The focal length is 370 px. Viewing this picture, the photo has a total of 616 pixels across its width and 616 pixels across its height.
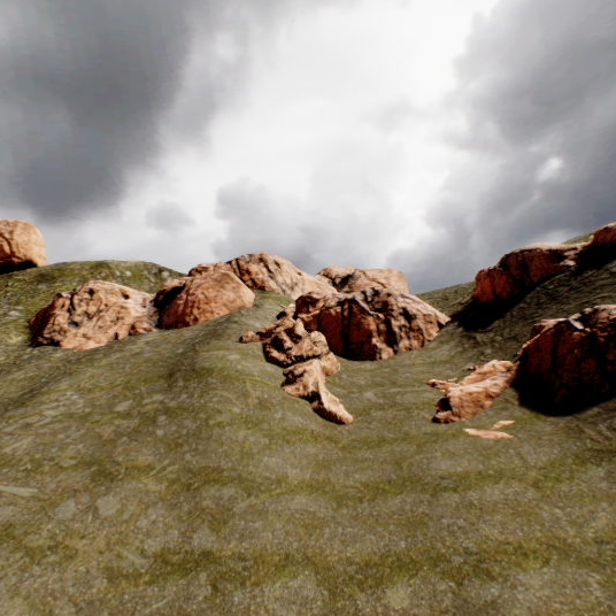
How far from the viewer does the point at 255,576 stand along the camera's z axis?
9425 mm

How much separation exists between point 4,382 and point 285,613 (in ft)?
90.3

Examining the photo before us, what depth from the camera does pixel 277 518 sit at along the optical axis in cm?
1130

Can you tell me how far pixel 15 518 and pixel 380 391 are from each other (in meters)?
16.3

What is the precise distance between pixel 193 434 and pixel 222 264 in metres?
47.4

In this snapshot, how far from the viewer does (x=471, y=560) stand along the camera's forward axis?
28.7ft

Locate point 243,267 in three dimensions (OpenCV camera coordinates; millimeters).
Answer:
(-10287, -6304, 58966)

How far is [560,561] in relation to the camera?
822 centimetres

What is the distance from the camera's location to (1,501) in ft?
42.1

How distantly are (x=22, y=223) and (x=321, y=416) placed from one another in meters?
68.6

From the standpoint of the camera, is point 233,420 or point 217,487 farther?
point 233,420

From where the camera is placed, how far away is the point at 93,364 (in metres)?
25.7

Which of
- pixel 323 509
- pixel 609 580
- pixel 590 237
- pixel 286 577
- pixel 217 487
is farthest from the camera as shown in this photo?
pixel 590 237

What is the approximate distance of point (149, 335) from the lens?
106ft

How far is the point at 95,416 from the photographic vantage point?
59.2 ft

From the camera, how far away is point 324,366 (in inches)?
893

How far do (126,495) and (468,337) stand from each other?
22.0m

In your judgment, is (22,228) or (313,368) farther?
(22,228)

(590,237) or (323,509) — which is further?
(590,237)

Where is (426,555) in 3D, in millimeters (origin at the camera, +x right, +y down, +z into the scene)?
(3056, 6377, 9185)

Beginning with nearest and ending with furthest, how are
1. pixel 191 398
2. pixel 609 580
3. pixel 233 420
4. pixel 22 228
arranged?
pixel 609 580, pixel 233 420, pixel 191 398, pixel 22 228

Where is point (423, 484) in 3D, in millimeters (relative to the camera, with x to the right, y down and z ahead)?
(3839, 5885, 11955)

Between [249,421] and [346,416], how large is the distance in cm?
457
